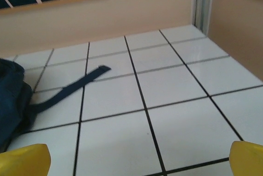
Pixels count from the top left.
Input: Straight-line distance, gripper fingertips to the backpack located at [3, 102] in m?
Output: About 0.213 m
